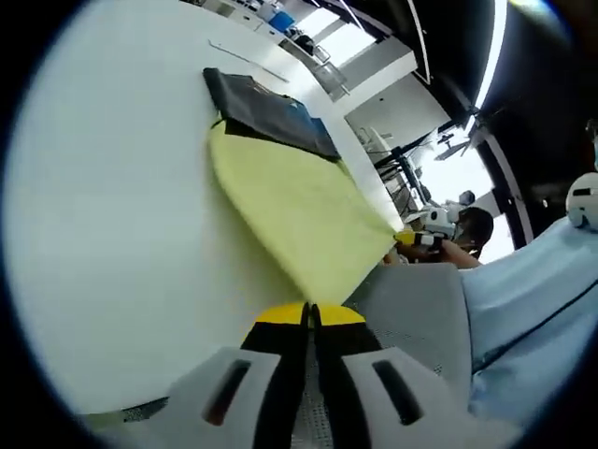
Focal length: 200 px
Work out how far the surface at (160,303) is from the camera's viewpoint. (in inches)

Roughly 3.9 in from the viewpoint.

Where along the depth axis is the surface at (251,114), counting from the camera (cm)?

Close to 25.7 cm.

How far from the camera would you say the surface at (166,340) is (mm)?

Its depth is about 89 mm.

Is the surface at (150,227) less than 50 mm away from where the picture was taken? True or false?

false

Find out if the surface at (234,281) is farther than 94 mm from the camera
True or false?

true

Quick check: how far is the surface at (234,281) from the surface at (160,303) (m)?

Looks like 0.068 m.

